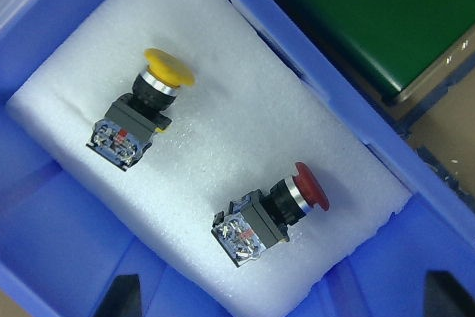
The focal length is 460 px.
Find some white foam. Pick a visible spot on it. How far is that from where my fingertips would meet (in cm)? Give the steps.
Where the fingertips would meet: at (278, 283), depth: about 16.0 cm
White foam: at (247, 121), depth: about 30.3 cm
Ahead = object depth - fingertip depth = 30.3 - 16.0 = 14.3 cm
Right of the fingertips: about -1.0 cm
Down from the fingertips: about -5.4 cm
Straight-line distance = sqrt(ahead^2 + right^2 + down^2) = sqrt(14.3^2 + (-1.0)^2 + (-5.4)^2) = 15.3 cm
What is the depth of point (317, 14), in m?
0.274
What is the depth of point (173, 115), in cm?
30.2
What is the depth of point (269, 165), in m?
0.308
